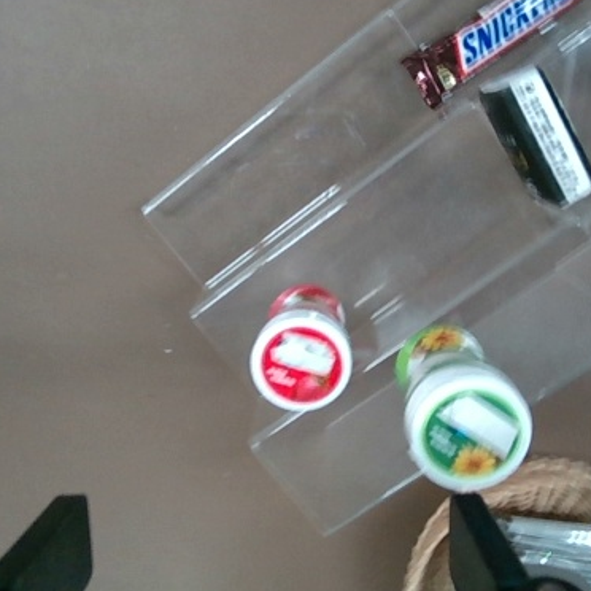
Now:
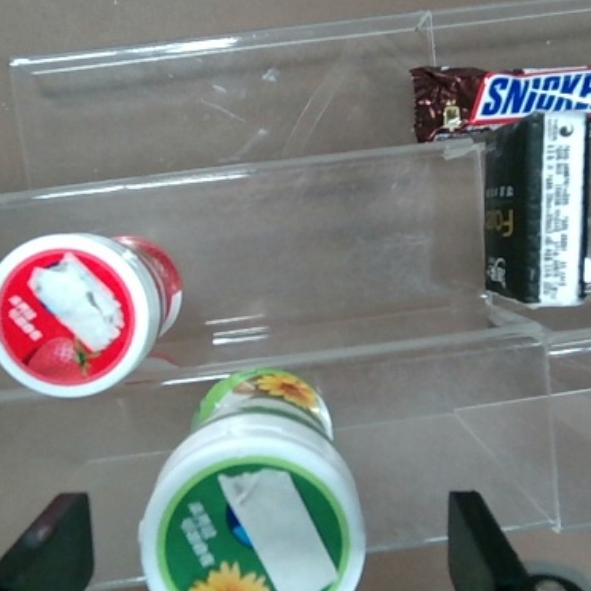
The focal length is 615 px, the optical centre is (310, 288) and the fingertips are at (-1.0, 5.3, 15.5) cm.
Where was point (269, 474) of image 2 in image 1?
[460, 400]
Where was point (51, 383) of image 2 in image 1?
[312, 402]
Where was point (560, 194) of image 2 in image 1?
[546, 130]
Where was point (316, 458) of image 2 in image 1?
[479, 377]
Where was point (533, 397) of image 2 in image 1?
out of view
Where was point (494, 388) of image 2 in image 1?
[566, 267]
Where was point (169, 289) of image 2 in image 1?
[335, 310]
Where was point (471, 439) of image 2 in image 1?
[565, 306]
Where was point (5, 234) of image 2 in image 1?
[218, 326]
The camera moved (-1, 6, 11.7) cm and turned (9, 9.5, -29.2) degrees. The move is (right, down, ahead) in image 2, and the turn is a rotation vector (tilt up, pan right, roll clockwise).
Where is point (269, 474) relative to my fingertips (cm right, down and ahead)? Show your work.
Match in image 1: (460, 400)
Lens distortion: small
Corrected for the turn = (460, 400) rotated by (-9, -9.5, 29.2) degrees = (264, 533)
Shift in y = 533 − 474 = 59 px
Pixels from centre = 533 − 288 = 245 px
Depth = (focal length × move down − pixels from centre × move ahead) / shift = (615 × 6 − 245 × 11.7) / 59 = (3690 − 2866.5) / 59 = 823.5 / 59 = 14.0 cm
Right of the camera = (x − centre x) × depth / focal length = (269 − 310) × 14.0 / 615 = -0.9 cm
Down from the camera = (y − centre y) × depth / focal length = (474 − 288) × 14.0 / 615 = 4.2 cm
From the fingertips = (right, down, depth) − fingertips = (-0.9, 4.2, 14.0) − (-1.0, 5.3, 15.5) = (0.1, -1.1, -1.5) cm
Would the fingertips close on that exact spot? maybe
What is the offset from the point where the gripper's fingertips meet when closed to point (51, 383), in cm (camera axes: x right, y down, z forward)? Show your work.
Match in image 1: (312, 402)
Lens distortion: small
Corrected for the turn = (312, 402) rotated by (-9, -9.5, 29.2) degrees = (126, 464)
Shift in y = 464 − 383 = 81 px
Pixels from centre = 464 − 288 = 176 px
Depth = (focal length × move down − pixels from centre × move ahead) / shift = (615 × 6 − 176 × 11.7) / 81 = (3690 − 2059.2) / 81 = 1630.8 / 81 = 20.1 cm
Right of the camera = (x − centre x) × depth / focal length = (51 − 310) × 20.1 / 615 = -8.5 cm
Down from the camera = (y − centre y) × depth / focal length = (383 − 288) × 20.1 / 615 = 3.1 cm
From the fingertips = (right, down, depth) − fingertips = (-8.5, 3.1, 20.1) − (-1.0, 5.3, 15.5) = (-7.5, -2.2, 4.6) cm
Would the fingertips close on that exact spot? no
